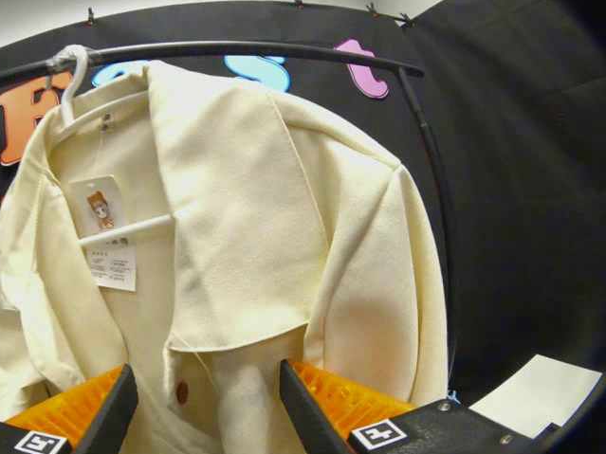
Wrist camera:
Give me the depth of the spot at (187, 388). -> approximately 14.9 centimetres
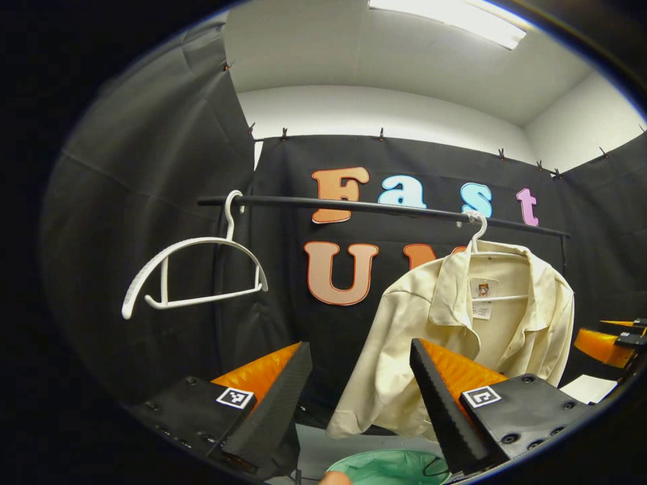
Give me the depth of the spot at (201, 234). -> approximately 62.1 centimetres
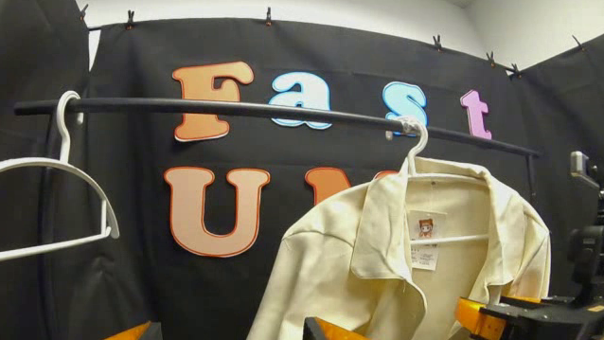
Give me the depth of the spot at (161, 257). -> approximately 84.9 centimetres
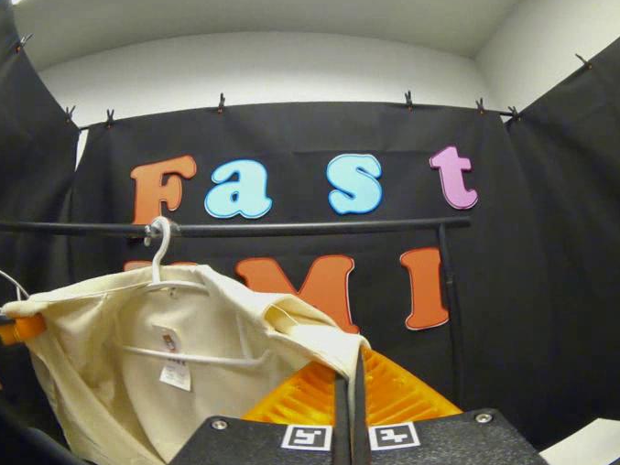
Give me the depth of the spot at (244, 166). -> approximately 107.5 centimetres
